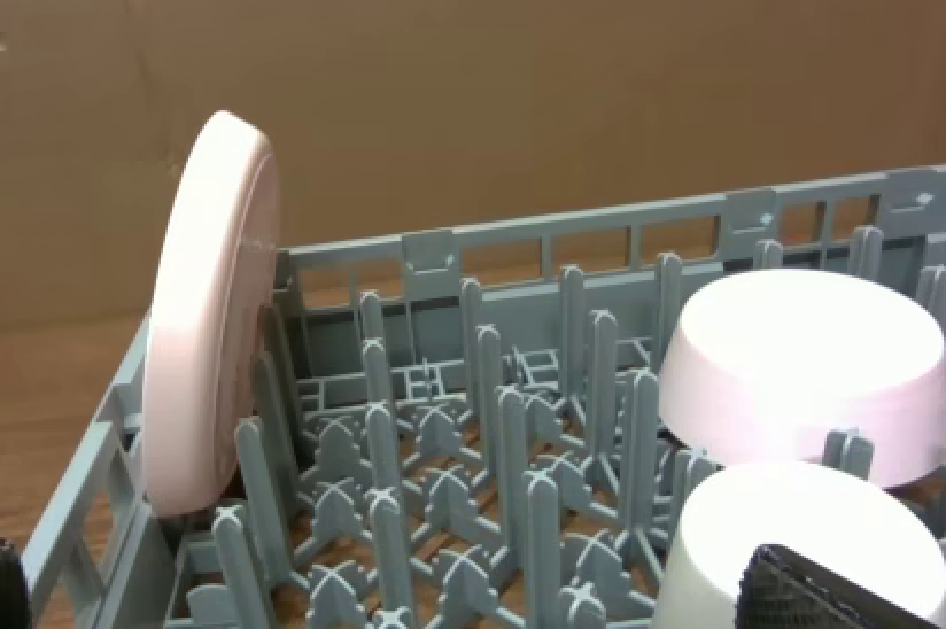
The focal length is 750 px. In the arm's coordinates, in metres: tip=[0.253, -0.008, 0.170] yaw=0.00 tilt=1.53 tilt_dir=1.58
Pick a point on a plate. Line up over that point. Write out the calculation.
Plate: at (212, 304)
Spot straight below the gripper: below the image
Offset right in the image ~ -0.064 m
Offset up in the image ~ 0.166 m
Image right, in the arm's axes = (cos(yaw), sin(yaw)) = (cos(0.00), sin(0.00)) = (1.000, 0.000)
Image up, in the arm's axes = (-sin(yaw), cos(yaw)) = (0.000, 1.000)
Move = offset right * image right + offset up * image up = -0.064 * (1.000, 0.000) + 0.166 * (0.000, 1.000) = (-0.064, 0.166) m
New position = tip + move = (0.253, -0.008) + (-0.064, 0.166) = (0.189, 0.158) m
Distance to move = sqrt((-0.064)**2 + 0.166**2) = 0.178 m
Lined up already (within 0.02 m)? 0.178 >= 0.02, so no
